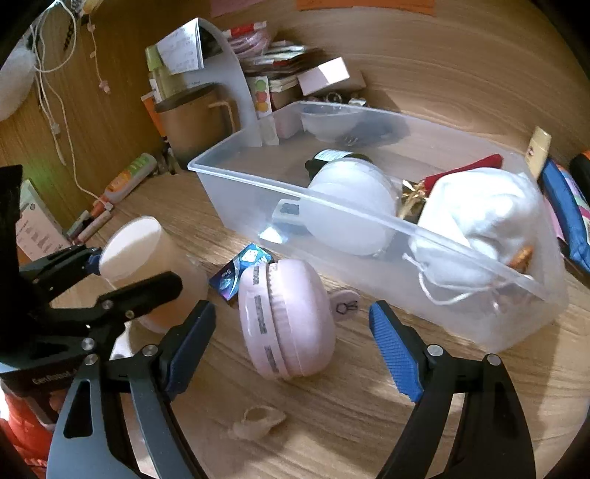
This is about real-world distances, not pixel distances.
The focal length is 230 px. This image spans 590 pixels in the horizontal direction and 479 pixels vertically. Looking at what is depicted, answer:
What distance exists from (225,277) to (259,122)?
14.9 cm

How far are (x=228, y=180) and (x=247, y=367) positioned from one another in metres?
0.122

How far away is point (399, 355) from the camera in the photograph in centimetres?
7.4

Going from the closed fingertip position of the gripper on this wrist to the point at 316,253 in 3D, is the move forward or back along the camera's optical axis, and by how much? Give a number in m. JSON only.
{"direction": "forward", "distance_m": 0.021}

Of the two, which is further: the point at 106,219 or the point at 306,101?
the point at 106,219

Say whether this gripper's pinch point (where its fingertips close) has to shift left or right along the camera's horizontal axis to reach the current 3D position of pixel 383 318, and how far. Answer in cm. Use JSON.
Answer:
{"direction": "right", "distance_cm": 4.2}

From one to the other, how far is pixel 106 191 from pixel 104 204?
0.084ft

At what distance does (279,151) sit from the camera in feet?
0.785

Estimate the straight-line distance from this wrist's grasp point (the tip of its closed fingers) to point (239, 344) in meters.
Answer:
0.047

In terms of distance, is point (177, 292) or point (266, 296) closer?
point (266, 296)

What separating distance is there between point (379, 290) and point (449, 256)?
6.4 cm

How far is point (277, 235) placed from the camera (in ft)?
0.533

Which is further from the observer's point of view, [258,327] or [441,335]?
[441,335]

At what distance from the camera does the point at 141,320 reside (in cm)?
13.2

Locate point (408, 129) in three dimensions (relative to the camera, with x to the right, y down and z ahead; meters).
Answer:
(0.115, -0.114, 0.182)

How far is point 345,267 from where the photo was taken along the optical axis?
143 millimetres

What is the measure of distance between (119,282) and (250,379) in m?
0.098

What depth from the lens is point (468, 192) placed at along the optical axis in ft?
0.266

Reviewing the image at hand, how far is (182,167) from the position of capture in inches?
12.07

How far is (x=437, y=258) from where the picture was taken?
89 millimetres

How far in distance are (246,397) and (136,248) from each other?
0.370ft

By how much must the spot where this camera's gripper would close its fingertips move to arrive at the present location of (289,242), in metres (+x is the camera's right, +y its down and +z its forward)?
(-0.003, -0.038, 0.032)

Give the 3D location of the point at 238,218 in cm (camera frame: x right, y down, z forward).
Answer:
(-4.2, -2.2, 17.9)

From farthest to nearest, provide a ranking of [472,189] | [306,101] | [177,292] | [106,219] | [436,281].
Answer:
[106,219], [306,101], [177,292], [436,281], [472,189]

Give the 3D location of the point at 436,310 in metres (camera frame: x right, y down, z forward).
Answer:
(0.090, 0.041, 0.117)

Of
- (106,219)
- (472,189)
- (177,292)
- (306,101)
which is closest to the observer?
(472,189)

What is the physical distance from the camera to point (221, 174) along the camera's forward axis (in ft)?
0.444
